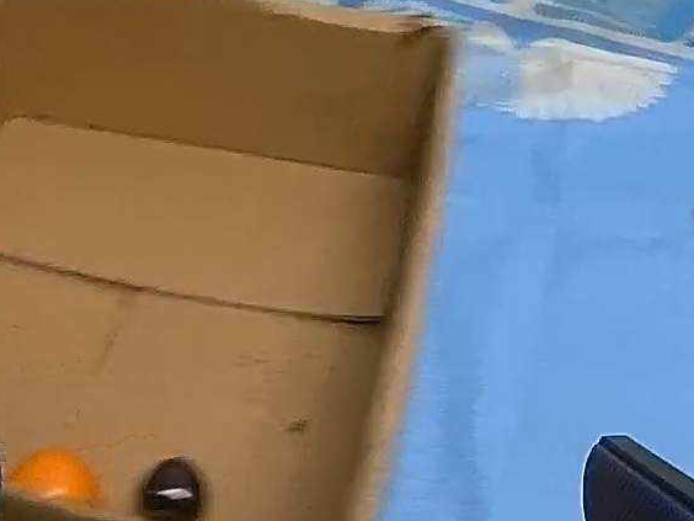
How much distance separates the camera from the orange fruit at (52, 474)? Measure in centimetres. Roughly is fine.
The camera is 32 centimetres from the orange fruit at (52, 474).
